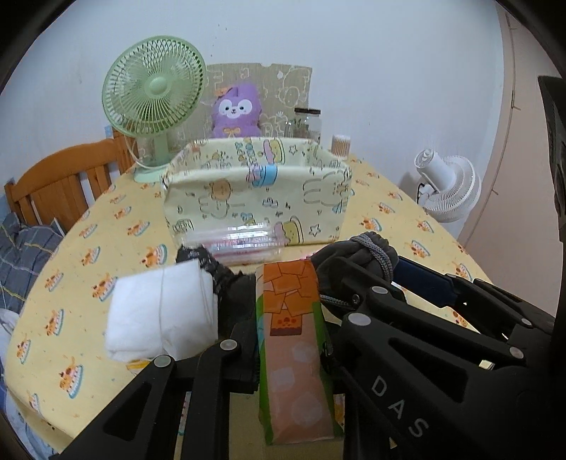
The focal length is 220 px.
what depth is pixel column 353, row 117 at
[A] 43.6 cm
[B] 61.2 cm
[B]
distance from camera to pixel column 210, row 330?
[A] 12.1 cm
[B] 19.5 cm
[A]
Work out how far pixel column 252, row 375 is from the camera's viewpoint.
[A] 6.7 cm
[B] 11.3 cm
[A]
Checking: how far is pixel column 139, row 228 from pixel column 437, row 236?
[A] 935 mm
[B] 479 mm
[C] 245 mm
[B]
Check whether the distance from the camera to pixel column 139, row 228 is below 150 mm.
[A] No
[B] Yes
[A]
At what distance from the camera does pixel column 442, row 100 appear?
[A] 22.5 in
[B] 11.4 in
[A]
